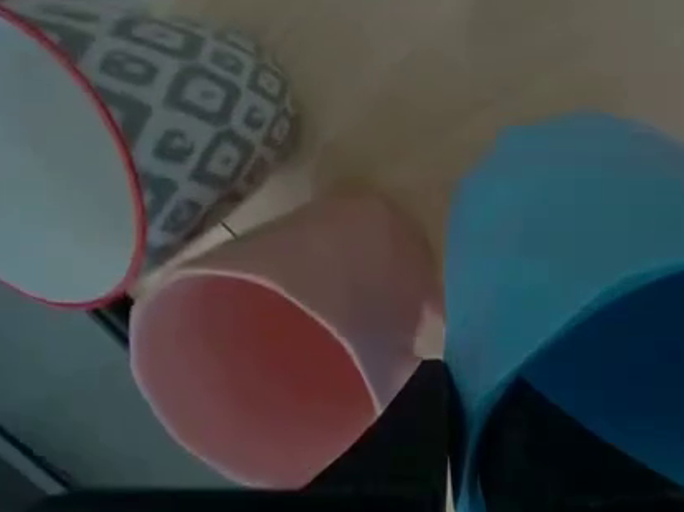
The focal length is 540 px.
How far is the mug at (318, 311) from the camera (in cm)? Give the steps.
Actual size ≈ 11.7 cm
Edge pixels: (171, 433), (418, 229)
Apparent size = √((418 - 171)² + (433 - 229)²) = 320 px
Distance = focal length × actual size / apparent size = 540 × 11.7 / 320 = 19.7 cm
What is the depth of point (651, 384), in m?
0.144
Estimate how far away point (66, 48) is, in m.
0.126
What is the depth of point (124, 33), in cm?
14.7
